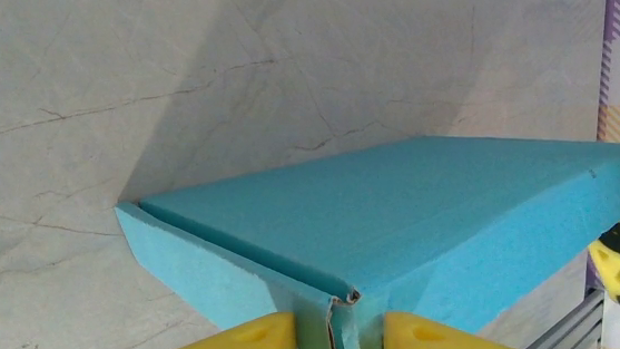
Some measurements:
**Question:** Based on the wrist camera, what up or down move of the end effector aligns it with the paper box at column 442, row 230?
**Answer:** Up 0.2 inches.

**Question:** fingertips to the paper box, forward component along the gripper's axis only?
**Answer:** 1.3 inches.

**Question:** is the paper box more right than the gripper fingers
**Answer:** Yes.

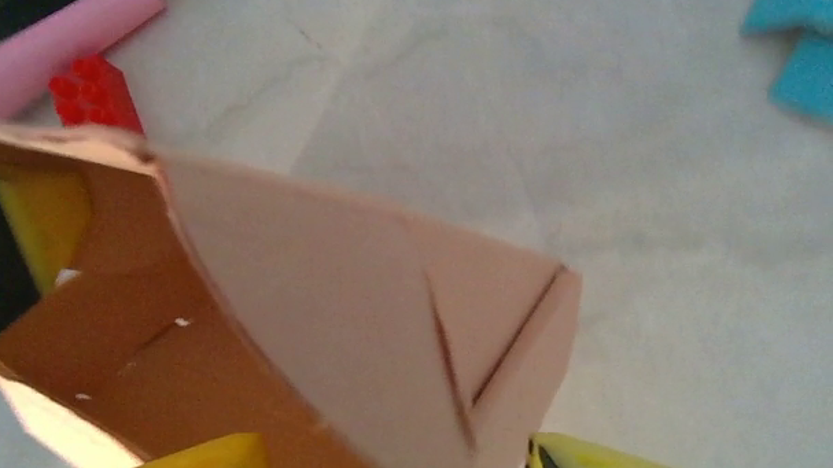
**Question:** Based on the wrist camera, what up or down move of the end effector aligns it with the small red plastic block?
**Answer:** Up 1.1 inches.

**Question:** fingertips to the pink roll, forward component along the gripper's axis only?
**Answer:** 8.7 inches.

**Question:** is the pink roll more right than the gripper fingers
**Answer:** No.

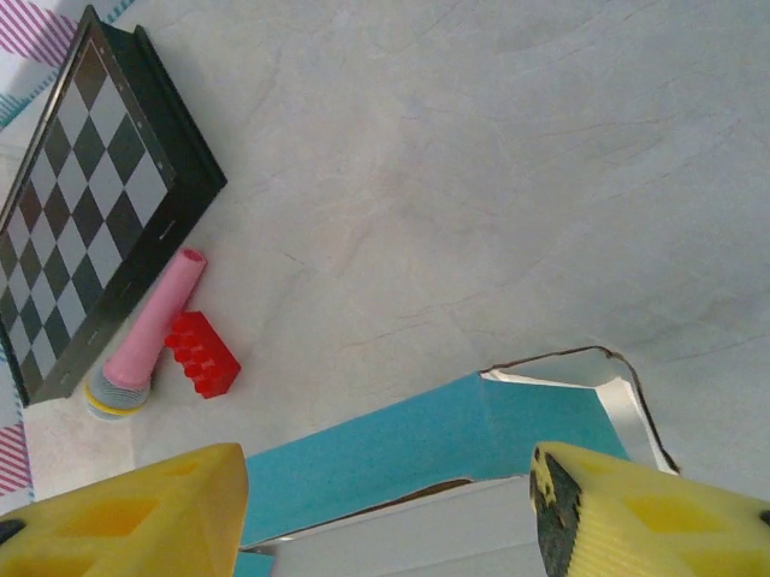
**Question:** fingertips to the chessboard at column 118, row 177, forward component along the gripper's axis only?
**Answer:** 11.6 inches.

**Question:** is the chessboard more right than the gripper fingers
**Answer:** No.

